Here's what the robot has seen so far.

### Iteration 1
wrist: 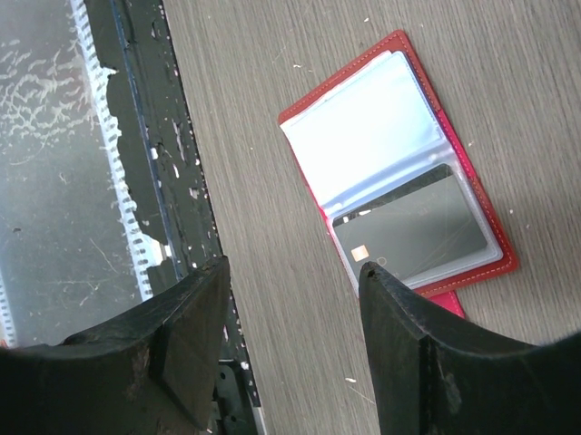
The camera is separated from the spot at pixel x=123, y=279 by 42.6 cm.
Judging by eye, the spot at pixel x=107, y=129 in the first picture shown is 41.0 cm from the camera.

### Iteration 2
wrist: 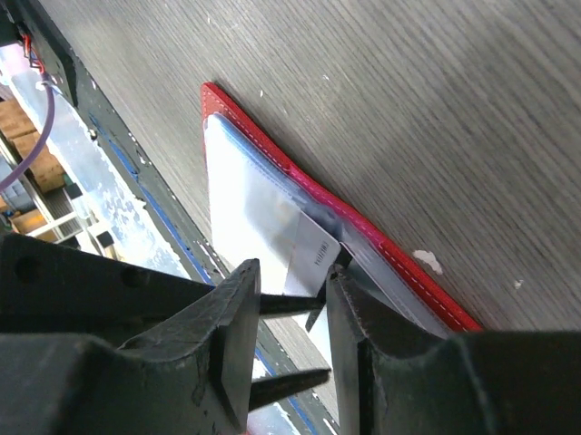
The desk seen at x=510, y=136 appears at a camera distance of 8.2 cm.
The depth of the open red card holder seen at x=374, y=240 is 13.2 cm.
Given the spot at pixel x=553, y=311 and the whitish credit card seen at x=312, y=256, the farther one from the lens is the whitish credit card seen at x=312, y=256.

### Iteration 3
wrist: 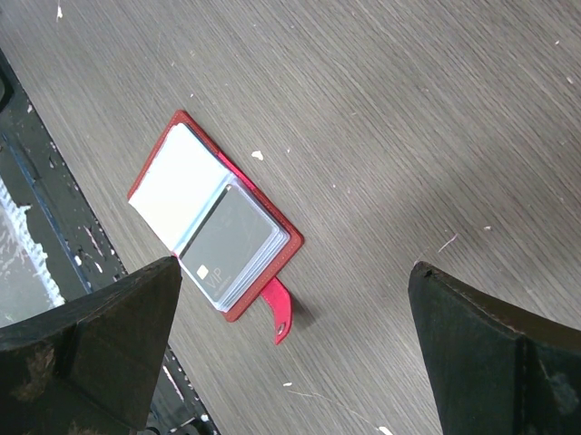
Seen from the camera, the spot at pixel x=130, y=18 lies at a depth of 35.8 cm.
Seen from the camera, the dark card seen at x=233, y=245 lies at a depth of 30.9 cm.
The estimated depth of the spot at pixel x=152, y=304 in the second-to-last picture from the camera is 13.7 cm.

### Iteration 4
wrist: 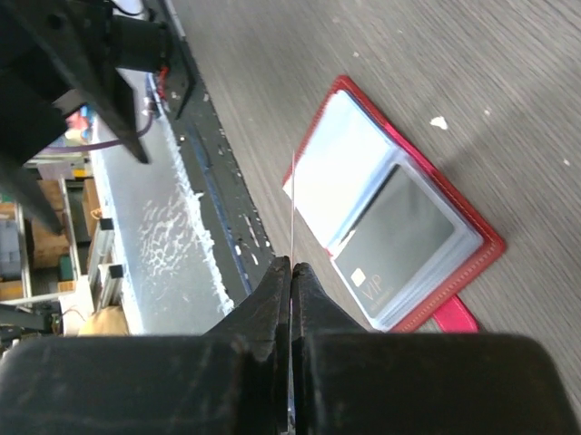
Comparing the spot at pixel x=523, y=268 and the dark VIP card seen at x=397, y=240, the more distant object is the dark VIP card seen at x=397, y=240.
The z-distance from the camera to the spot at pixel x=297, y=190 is 31.0 cm.
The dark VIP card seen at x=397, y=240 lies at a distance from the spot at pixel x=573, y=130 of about 10.0 cm.

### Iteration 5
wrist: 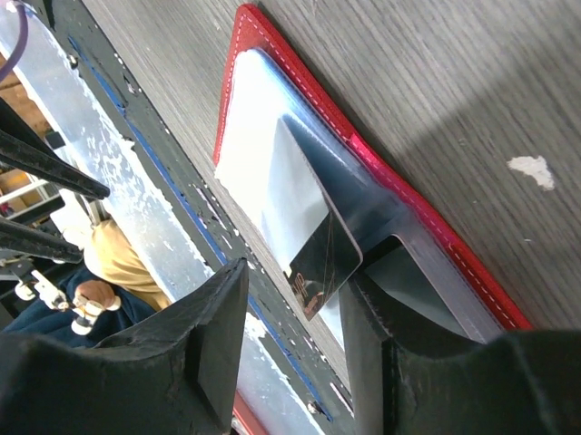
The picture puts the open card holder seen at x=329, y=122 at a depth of 12.1 cm.

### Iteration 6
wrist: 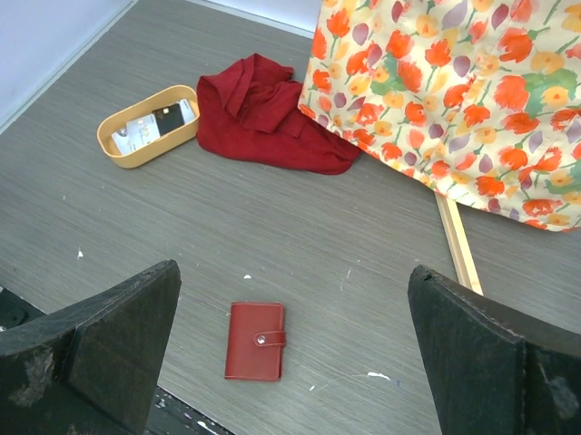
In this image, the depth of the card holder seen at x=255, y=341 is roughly 53.0 cm.
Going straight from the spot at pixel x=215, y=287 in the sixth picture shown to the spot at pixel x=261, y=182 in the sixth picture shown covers 19.4 cm.
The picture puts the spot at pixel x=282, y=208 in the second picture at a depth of 15.5 cm.
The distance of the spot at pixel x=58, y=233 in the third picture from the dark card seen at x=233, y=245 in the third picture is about 24.6 cm.
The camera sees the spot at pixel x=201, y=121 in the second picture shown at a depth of 19.7 cm.
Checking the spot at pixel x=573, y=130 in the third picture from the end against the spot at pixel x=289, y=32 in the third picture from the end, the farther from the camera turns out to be the spot at pixel x=289, y=32 in the third picture from the end.
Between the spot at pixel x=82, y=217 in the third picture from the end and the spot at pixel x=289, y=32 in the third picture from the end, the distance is 369.2 cm.
